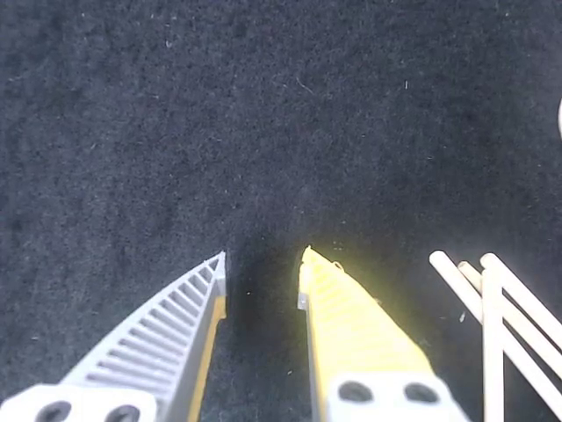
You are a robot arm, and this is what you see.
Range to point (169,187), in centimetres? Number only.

13.4

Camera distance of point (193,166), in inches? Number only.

5.3

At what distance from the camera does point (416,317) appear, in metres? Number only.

0.138

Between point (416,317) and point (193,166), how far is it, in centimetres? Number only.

9.2

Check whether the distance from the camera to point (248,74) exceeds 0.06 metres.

Yes.

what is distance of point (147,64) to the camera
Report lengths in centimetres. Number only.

13.4

